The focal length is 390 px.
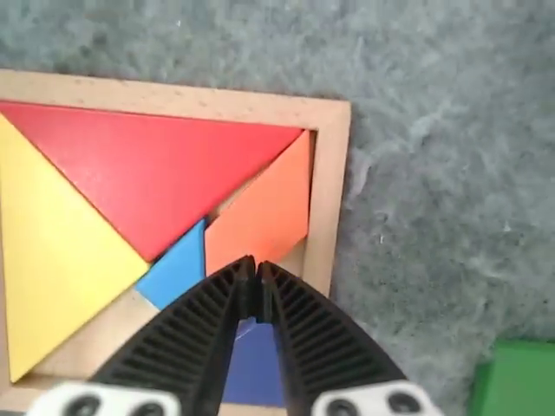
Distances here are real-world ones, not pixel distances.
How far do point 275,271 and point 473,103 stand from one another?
0.091 metres

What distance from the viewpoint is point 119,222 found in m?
0.141

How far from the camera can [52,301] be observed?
0.482 feet

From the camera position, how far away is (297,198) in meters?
0.140

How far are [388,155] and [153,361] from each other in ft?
0.337

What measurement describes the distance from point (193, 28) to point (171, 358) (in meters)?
0.105

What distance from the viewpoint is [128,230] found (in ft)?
0.464

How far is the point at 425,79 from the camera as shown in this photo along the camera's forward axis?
0.449 ft

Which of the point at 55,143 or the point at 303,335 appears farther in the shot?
the point at 55,143

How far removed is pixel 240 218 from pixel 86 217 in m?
0.055

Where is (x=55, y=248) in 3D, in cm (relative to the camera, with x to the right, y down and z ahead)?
(-7.9, 1.6, 14.3)

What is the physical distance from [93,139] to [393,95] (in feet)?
0.345

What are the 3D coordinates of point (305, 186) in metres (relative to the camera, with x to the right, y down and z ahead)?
(0.011, -0.006, 0.139)

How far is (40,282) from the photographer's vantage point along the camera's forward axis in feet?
0.478

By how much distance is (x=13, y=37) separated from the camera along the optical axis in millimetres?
136

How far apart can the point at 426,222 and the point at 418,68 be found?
5.5 cm

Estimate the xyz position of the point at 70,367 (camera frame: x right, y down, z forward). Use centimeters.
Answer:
(-8.2, 6.6, 15.9)

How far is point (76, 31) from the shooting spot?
13.6 cm

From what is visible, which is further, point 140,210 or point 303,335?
point 140,210

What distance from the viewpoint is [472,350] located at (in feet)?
0.514
